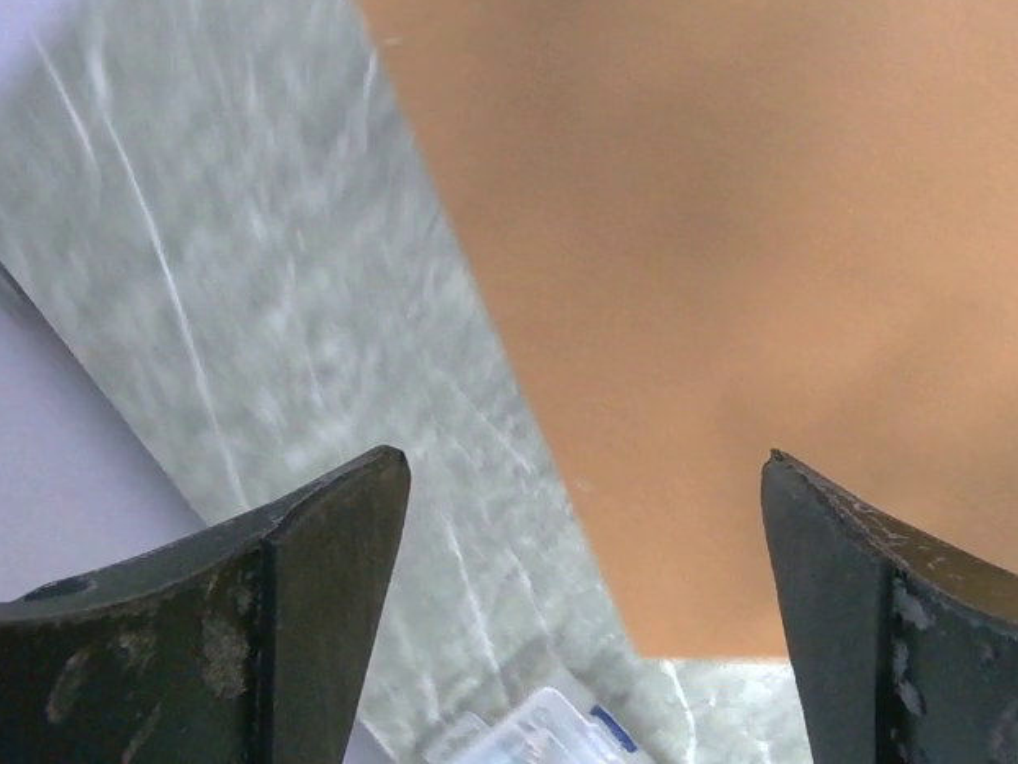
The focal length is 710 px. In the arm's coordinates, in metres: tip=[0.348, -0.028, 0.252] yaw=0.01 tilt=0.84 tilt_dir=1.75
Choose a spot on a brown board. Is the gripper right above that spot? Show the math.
Brown board: at (879, 223)
Where the gripper would land: (655, 402)
Gap right in the picture ≈ 0.072 m
Gap up in the picture ≈ 0.059 m
Picture right, in the arm's axes = (cos(yaw), sin(yaw)) = (cos(0.01), sin(0.01)) = (1.000, 0.010)
Picture up, in the arm's axes = (-sin(yaw), cos(yaw)) = (-0.010, 1.000)
Move = gap right · picture right + gap up · picture up = 0.072 · (1.000, 0.010) + 0.059 · (-0.010, 1.000) = (0.071, 0.060) m
Target = tip + move = (0.348, -0.028) + (0.071, 0.060) = (0.419, 0.032) m
Length of the move = √(0.071² + 0.060²) = 0.093 m
Lined up (within 0.02 m)? 0.093 ≥ 0.02, so no
